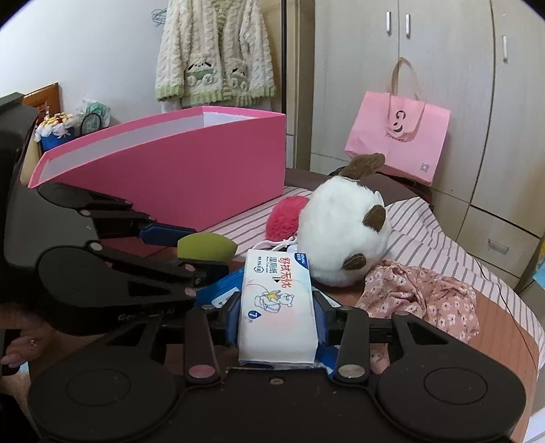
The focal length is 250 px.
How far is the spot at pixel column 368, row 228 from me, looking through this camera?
16.5 centimeters.
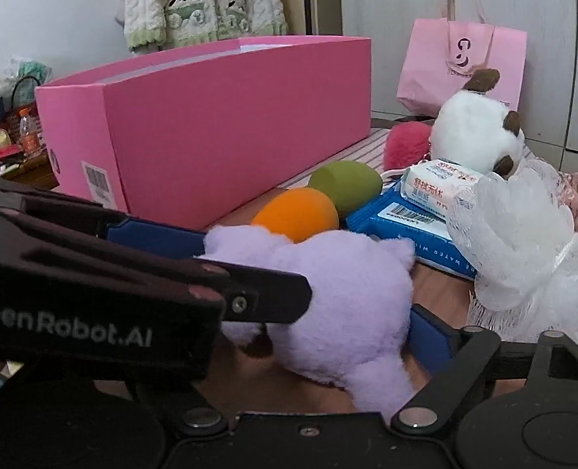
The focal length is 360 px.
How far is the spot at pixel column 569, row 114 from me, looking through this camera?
72.2 centimeters.
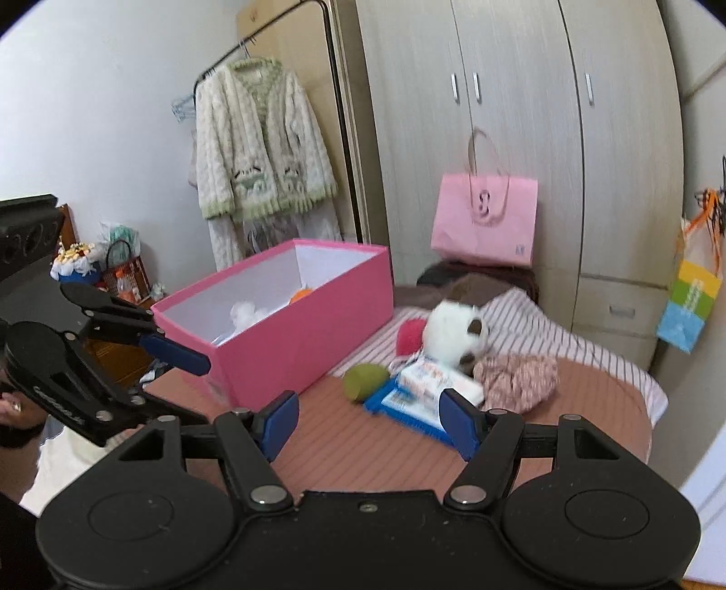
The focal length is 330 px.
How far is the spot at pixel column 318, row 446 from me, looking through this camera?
30.9 centimeters.
